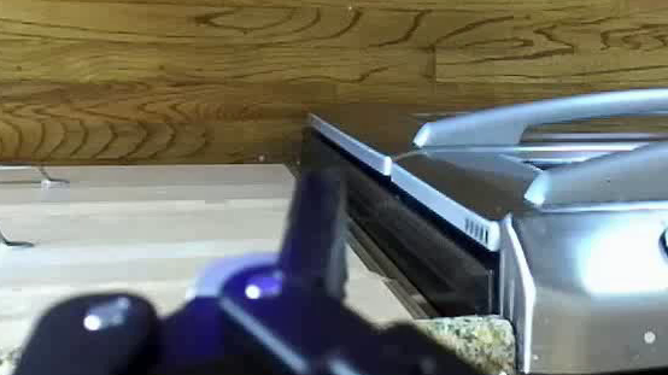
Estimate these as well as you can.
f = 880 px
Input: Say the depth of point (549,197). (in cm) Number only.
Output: 60.2
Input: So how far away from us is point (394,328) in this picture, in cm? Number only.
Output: 10.1
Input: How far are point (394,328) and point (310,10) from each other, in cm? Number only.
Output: 138.0
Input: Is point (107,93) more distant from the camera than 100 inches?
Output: No
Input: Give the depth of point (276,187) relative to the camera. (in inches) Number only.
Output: 46.6
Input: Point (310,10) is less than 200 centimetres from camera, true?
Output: Yes
